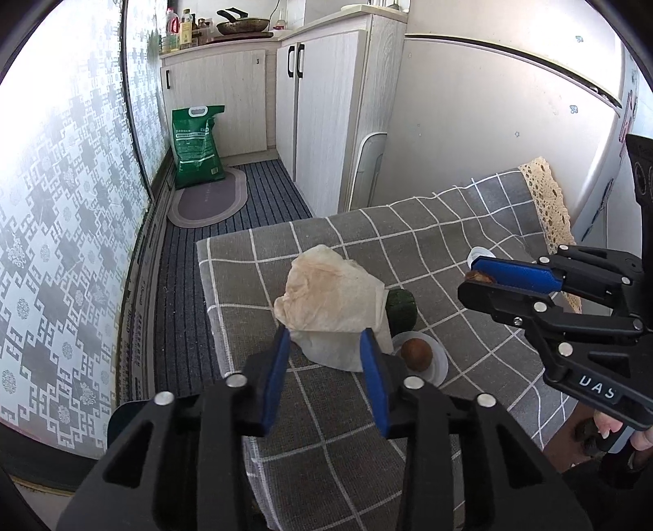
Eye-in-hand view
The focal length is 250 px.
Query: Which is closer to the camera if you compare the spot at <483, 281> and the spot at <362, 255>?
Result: the spot at <483, 281>
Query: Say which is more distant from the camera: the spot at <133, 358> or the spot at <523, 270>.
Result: the spot at <133, 358>
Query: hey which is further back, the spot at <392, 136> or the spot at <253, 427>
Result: the spot at <392, 136>
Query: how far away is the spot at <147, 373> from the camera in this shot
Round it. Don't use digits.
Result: forty-six centimetres
